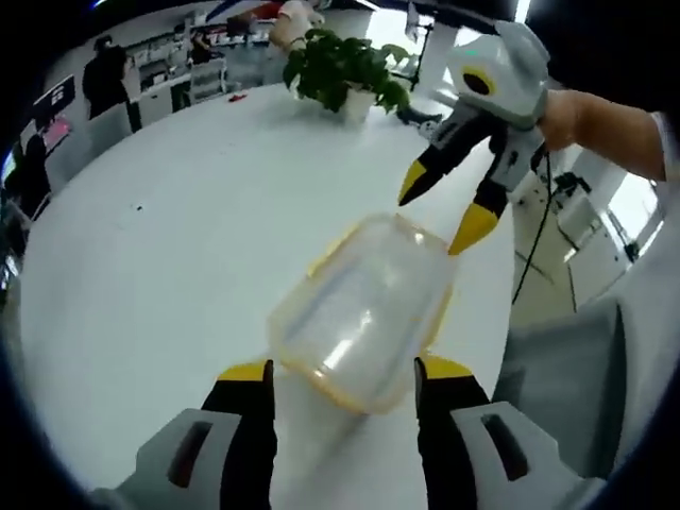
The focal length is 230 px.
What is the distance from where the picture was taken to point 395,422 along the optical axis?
0.169m

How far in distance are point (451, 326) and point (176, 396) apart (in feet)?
1.030

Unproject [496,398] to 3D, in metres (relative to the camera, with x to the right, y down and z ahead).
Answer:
(0.201, 0.191, 0.203)

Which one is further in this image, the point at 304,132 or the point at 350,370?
the point at 304,132

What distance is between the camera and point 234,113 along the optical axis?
21.83 inches

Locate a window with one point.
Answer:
[638, 207]

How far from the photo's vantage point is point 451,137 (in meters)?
0.175

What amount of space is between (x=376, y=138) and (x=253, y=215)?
40.6cm

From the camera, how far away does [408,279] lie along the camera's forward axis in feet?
0.899

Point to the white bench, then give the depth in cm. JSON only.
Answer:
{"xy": [191, 244], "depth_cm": 24.8}

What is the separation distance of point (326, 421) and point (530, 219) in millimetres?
3103

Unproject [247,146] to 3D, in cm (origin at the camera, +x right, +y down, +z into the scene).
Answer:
(-21.5, -23.9, 41.7)

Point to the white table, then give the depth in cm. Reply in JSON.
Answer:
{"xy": [159, 266], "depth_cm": 21.9}

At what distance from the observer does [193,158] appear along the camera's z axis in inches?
14.49

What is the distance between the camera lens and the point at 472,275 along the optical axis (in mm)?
298

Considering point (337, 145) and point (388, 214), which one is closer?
point (388, 214)

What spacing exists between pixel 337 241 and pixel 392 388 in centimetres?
18.7

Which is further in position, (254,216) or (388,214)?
(388,214)

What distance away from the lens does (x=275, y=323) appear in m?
0.213

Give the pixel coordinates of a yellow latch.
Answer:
[327,255]

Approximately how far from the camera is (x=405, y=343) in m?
0.222
